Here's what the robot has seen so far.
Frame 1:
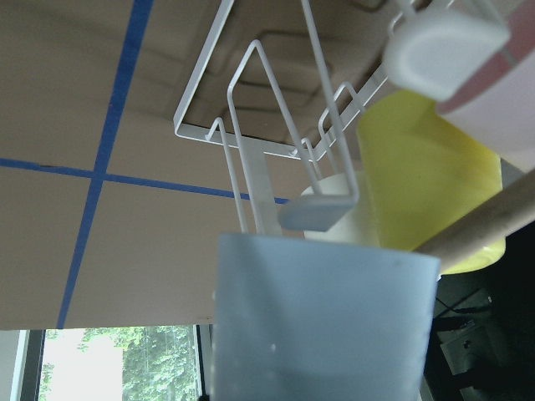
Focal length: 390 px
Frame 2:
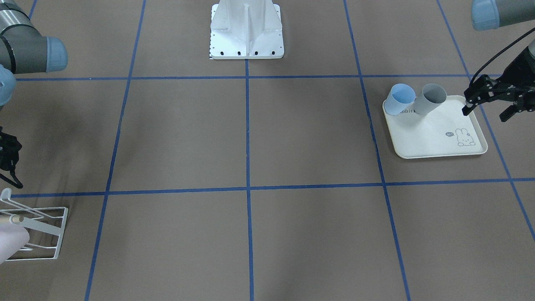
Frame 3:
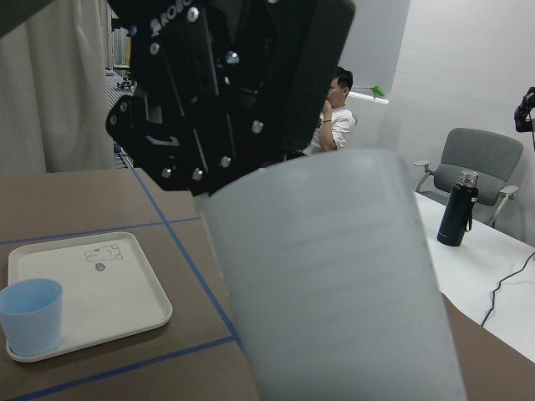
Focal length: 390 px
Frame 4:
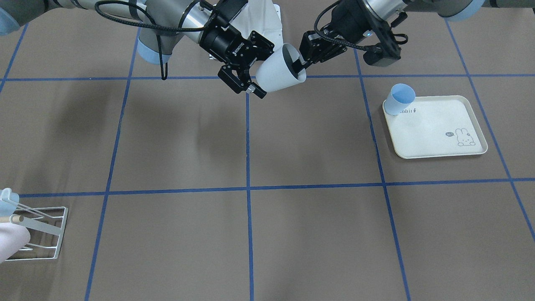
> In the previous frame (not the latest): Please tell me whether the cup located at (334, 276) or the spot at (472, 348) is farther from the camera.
The spot at (472, 348).
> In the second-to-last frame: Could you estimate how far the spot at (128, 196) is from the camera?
1019 millimeters.
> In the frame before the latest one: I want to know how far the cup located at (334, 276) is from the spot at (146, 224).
810 millimeters.
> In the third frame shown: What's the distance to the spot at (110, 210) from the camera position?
935 millimeters.
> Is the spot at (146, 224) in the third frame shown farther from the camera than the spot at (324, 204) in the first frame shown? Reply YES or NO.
YES.
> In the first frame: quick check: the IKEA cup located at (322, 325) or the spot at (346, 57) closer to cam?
The IKEA cup located at (322, 325).
